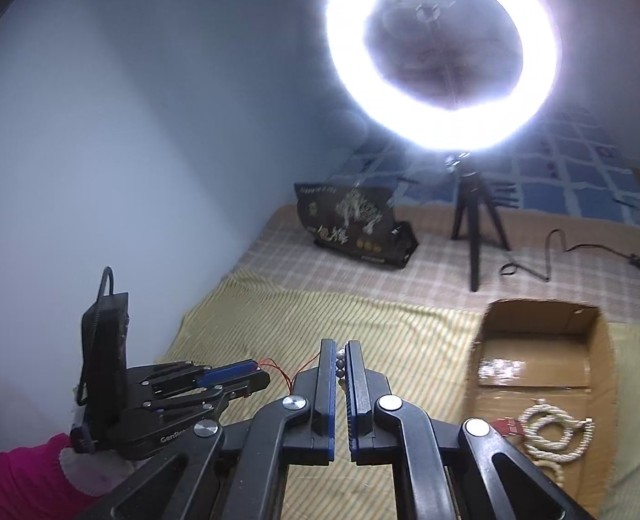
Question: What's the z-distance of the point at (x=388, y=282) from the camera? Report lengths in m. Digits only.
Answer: 0.472

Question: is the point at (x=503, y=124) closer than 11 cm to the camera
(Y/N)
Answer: N

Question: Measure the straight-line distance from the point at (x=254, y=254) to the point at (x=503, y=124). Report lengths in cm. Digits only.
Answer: 60.7

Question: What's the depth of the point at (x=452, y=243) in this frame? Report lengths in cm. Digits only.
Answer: 47.9

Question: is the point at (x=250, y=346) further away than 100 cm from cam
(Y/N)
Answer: N

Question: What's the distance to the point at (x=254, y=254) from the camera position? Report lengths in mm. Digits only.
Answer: 704

